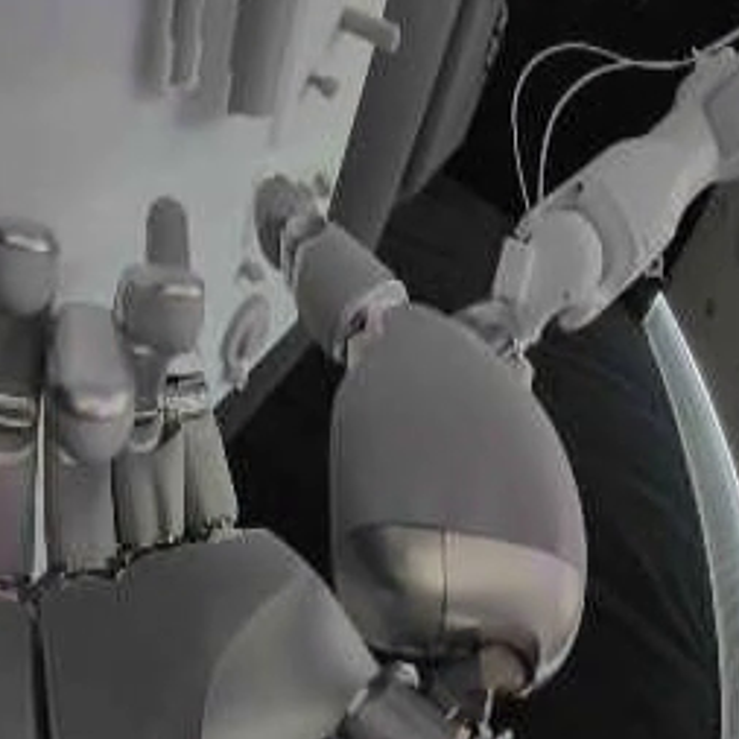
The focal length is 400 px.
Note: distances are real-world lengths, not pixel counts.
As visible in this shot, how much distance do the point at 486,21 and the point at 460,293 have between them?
115.9 centimetres

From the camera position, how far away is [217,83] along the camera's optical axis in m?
0.159

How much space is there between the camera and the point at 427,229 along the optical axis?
238.2 centimetres

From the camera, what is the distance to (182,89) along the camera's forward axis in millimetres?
139

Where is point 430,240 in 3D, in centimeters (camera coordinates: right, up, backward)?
(38.0, 59.2, -231.4)

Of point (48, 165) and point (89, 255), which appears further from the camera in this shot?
point (89, 255)

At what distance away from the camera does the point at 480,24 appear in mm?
1009

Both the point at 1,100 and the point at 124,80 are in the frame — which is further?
the point at 124,80

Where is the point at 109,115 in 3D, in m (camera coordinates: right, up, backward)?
(-0.095, 0.078, -0.113)

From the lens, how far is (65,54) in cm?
8.3

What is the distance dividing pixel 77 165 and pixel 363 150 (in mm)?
390

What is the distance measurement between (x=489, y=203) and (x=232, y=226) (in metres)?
3.582

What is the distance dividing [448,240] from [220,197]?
2.367m

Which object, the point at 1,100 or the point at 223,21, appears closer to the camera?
the point at 1,100

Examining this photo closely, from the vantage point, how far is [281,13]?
138 mm

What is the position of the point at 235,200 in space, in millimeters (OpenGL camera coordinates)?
(-82, 86, -227)

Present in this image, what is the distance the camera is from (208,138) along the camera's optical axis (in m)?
0.174

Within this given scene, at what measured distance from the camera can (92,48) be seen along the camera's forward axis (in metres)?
0.092

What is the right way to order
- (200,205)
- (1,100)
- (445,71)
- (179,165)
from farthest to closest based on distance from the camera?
(445,71), (200,205), (179,165), (1,100)

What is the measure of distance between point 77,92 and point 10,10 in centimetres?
3.7

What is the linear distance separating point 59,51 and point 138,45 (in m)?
0.035

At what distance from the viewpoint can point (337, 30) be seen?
0.802ft

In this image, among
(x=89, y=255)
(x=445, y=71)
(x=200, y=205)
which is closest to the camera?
(x=89, y=255)
